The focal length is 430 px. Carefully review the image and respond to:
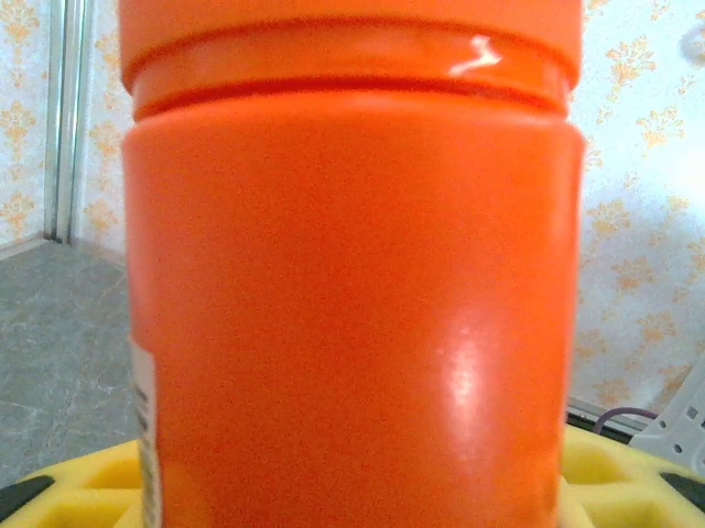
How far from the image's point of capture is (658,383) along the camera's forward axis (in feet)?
2.11

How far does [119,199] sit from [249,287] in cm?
71.7

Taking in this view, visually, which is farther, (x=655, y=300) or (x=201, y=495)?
(x=655, y=300)

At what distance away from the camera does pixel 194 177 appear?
0.05 metres

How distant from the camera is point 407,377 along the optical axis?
0.05 metres

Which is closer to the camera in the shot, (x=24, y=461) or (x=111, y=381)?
(x=24, y=461)

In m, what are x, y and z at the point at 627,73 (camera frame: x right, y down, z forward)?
(0.338, -0.232, 0.518)

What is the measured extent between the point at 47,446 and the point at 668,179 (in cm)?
73.3

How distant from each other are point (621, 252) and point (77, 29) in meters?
0.79

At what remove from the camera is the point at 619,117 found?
0.54 m

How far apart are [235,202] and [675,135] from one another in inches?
25.93

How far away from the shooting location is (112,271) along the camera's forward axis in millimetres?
617

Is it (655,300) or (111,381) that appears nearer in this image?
(111,381)

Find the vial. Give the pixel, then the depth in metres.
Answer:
[353, 286], 0.045 metres

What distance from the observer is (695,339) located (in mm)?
612

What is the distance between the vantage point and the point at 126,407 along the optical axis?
1.353 ft

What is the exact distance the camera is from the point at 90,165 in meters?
0.66

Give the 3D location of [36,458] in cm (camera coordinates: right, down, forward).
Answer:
(-24.8, 15.4, 34.3)
